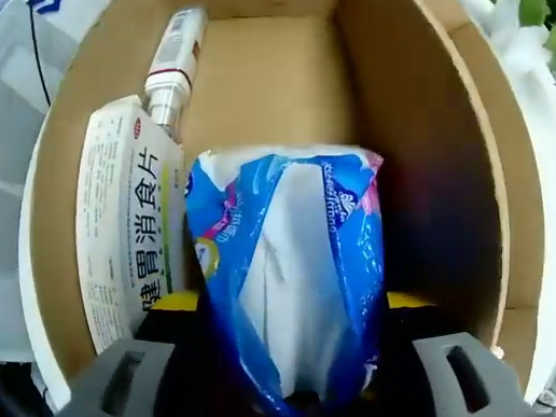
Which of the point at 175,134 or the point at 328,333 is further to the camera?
the point at 175,134

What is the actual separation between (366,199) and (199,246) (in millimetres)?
68

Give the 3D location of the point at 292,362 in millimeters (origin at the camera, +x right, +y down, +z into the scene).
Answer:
(5, 60, 73)

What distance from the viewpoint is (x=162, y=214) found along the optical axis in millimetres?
99

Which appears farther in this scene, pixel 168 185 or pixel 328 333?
pixel 168 185

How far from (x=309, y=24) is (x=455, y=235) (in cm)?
19.4

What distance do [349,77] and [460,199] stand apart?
0.409 feet

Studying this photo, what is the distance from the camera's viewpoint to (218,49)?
5.54 inches

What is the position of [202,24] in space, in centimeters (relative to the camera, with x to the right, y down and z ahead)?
(-6.3, -14.1, 12.7)

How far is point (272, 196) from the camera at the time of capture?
0.263ft

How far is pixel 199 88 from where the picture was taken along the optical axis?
0.443 ft

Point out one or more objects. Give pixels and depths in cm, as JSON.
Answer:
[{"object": "tissue pack", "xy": [285, 260], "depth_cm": 7.8}, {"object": "tube", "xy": [175, 55], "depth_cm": 11.1}]

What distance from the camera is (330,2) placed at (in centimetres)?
13.0

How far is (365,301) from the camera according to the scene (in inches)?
3.01

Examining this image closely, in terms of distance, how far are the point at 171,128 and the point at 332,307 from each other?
0.12 metres

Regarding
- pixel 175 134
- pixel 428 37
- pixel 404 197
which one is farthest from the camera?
pixel 175 134

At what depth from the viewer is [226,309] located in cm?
7.6

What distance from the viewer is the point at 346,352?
0.07 m
